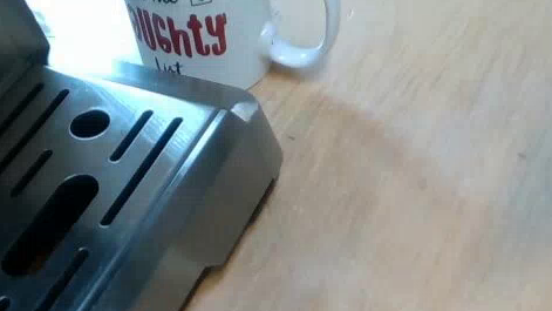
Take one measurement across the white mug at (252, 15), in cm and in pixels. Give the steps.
Real size: about 11.2 cm
Edge pixels: (129, 15), (338, 15)
Size in the image = 338 - 129 = 209 px
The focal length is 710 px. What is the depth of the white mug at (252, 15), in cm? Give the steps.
Distance = focal length * real size / size in the image = 710 * 11.2 / 209 = 38.0 cm
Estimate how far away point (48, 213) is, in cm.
30.2
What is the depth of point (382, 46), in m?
0.424
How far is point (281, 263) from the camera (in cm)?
33.6
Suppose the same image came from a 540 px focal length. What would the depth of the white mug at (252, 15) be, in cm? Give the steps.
Distance = focal length * real size / size in the image = 540 * 11.2 / 209 = 28.9 cm
